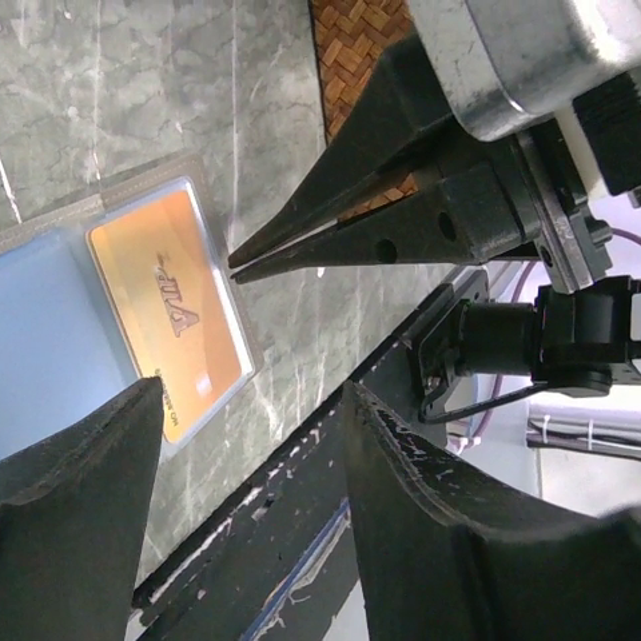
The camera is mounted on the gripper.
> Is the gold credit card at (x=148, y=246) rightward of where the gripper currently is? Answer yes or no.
no
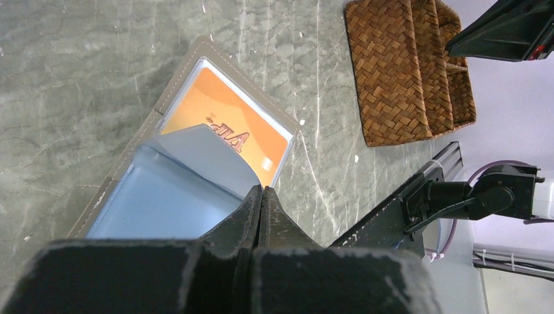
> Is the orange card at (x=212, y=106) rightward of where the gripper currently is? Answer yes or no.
no
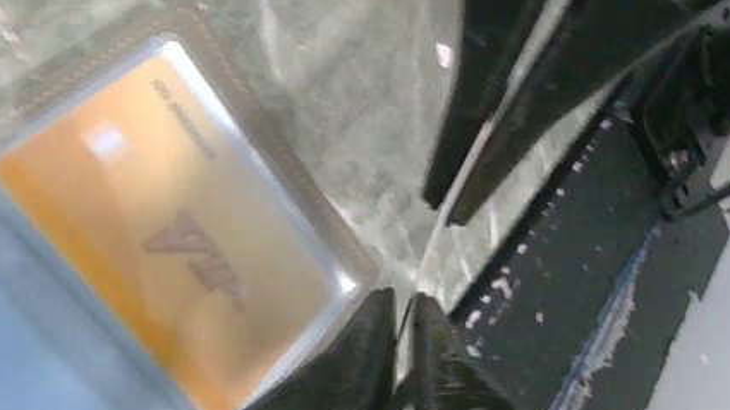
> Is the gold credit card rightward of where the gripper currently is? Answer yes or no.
no
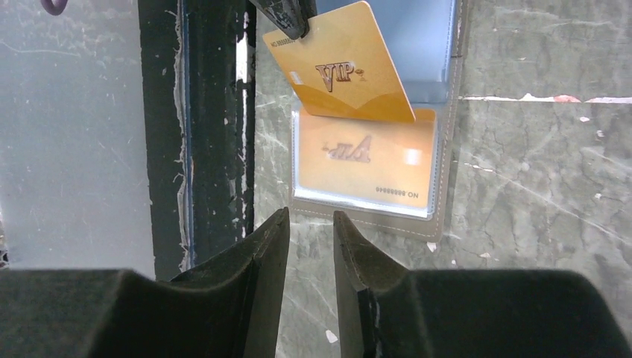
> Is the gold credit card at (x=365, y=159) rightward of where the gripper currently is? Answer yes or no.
yes
